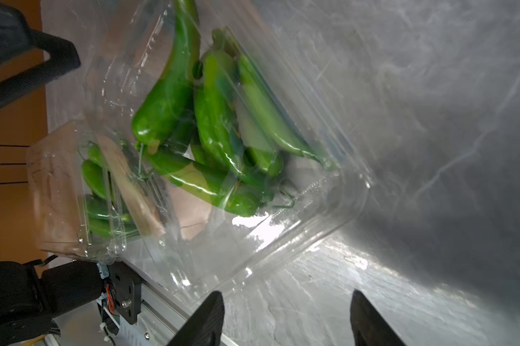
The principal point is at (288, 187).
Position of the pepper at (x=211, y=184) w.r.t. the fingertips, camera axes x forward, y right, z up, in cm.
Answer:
5.9, -5.5, 5.0
